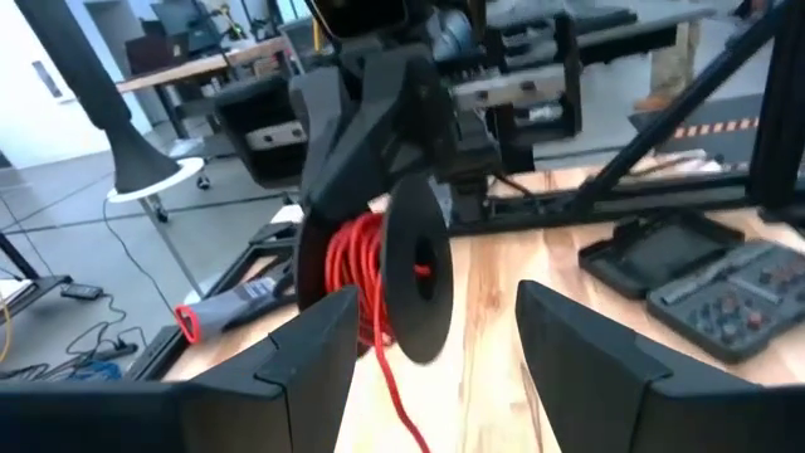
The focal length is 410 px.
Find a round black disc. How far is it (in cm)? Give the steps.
Pixel: (415, 228)
Opposite edges: (410, 176), (424, 362)
Size in pixels = √((424 - 410)² + (362 - 176)²) = 187 px
Real size ≈ 6.5 cm
Depth = focal length · real size / size in pixels = 410 · 6.5 / 187 = 14.3 cm
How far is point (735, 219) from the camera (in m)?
0.494
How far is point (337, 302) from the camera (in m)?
0.088
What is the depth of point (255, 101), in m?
0.216
